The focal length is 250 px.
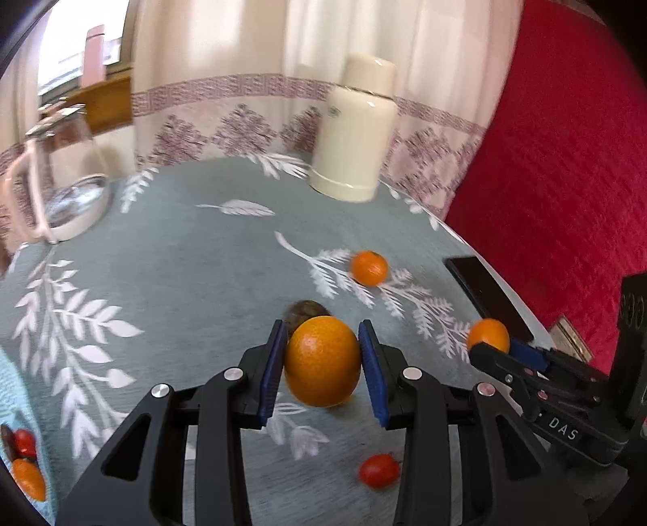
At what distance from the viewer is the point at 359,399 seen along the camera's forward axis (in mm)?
175

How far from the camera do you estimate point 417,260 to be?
31.5 centimetres

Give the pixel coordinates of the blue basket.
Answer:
[9,388]

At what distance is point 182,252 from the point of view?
253mm

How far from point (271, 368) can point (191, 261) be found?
0.211 meters

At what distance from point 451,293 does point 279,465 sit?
267 mm

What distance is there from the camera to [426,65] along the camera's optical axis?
511 millimetres

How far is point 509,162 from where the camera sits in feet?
2.470

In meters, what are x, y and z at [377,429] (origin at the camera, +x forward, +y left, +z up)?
(0.158, -0.043, -0.125)

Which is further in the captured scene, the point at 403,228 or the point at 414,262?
the point at 403,228

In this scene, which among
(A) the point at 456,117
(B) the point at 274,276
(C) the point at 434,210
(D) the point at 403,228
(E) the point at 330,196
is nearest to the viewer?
(B) the point at 274,276

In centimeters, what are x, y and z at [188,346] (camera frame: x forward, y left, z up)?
(18.0, 11.1, -6.9)

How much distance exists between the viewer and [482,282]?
0.976ft

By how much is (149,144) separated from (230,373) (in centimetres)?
50.8

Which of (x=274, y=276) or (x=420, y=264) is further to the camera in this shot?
(x=420, y=264)

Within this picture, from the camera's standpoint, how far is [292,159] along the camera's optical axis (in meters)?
0.486

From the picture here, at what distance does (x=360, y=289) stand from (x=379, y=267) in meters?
0.031

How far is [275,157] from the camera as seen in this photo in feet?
1.562
